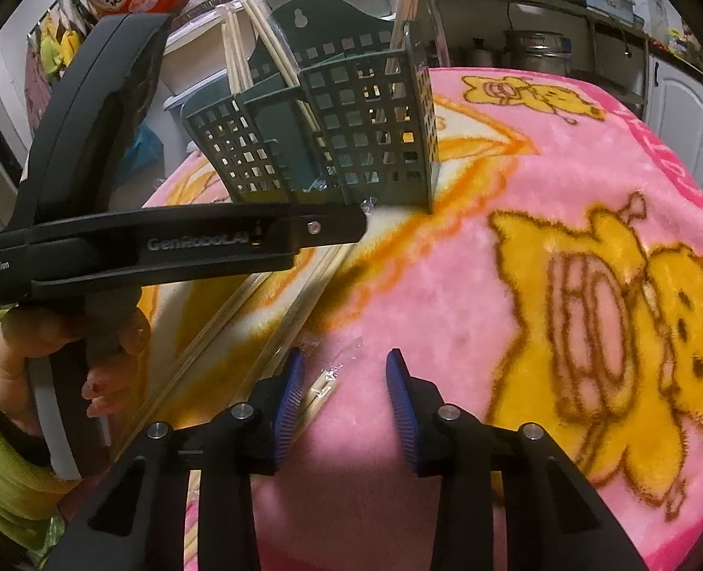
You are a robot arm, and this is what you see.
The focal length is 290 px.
From pixel [340, 338], how far is pixel [168, 124]?
(A) 39.3 cm (B) 68.3 cm (C) 118.8 cm
Answer: (C) 118.8 cm
Of pixel [168, 124] and pixel [472, 376], which one is farther from the camera?
(A) pixel [472, 376] (B) pixel [168, 124]
Answer: (B) pixel [168, 124]
how far is it pixel [224, 68] to pixel [370, 358]
(A) 80.1 cm (B) 337.0 cm (C) 691.2 cm (D) 164.3 cm
Answer: (A) 80.1 cm
So how far away from us is pixel [353, 69] in this picture?
(A) 23.2 cm (B) 45.6 cm (C) 11.8 cm (D) 6.0 cm
Answer: (C) 11.8 cm
Estimate depth: pixel [555, 187].
(A) 8.6 cm (B) 15.8 cm
Answer: (B) 15.8 cm
depth from camera for pixel [224, 68]
(A) 30.1 cm (B) 53.7 cm
Answer: (B) 53.7 cm
How far away does pixel [370, 358] sit from the point where this was shot?
(A) 4.9 cm (B) 13.2 cm (C) 8.1 cm
Answer: (B) 13.2 cm
